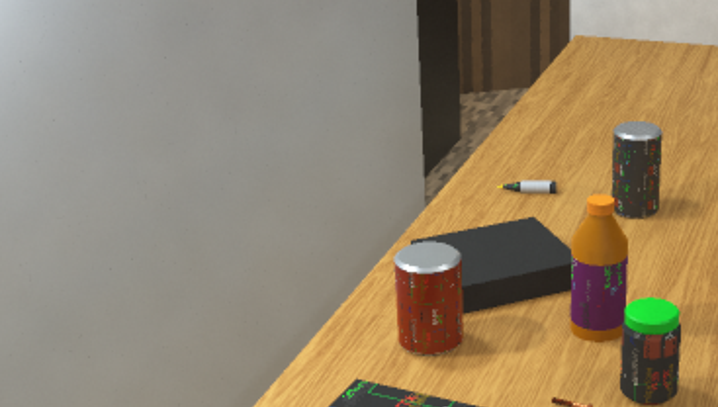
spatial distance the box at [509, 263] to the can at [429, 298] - 0.6 ft
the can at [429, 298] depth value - 4.6 ft
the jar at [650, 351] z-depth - 4.2 ft
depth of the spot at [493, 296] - 5.0 ft
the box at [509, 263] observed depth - 5.1 ft
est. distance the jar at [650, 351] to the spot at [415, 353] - 0.9 ft
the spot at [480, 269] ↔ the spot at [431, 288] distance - 0.5 ft
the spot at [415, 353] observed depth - 4.7 ft
